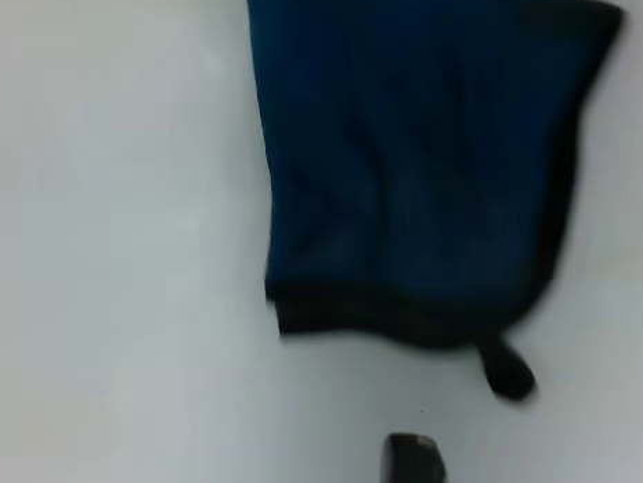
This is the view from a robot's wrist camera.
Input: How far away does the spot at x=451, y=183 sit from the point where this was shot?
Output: 0.277 meters
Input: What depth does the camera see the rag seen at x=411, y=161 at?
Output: 0.272 meters
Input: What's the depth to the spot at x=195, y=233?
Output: 0.281 meters
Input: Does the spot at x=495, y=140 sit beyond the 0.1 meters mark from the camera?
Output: Yes
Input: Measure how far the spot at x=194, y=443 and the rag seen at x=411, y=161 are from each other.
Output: 0.130 meters
